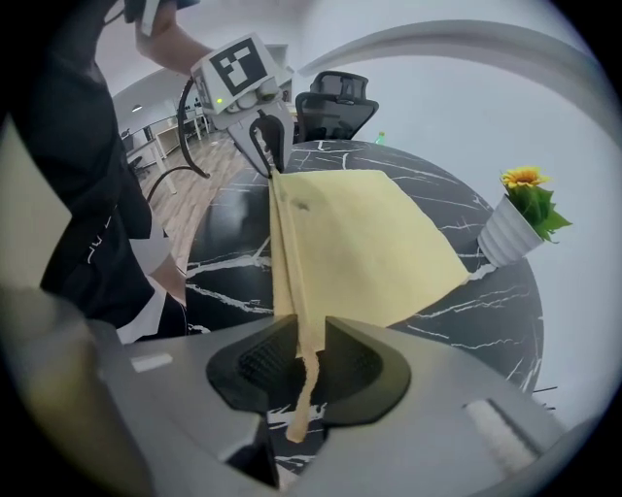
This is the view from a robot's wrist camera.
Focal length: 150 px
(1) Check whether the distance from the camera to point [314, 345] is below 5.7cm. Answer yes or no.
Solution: No
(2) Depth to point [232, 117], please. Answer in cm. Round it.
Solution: 14cm
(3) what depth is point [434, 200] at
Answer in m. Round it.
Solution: 0.25m
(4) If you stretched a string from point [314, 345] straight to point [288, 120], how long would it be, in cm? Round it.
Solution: 28cm
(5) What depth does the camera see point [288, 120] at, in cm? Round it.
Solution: 18cm
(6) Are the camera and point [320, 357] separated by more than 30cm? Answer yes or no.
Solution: No
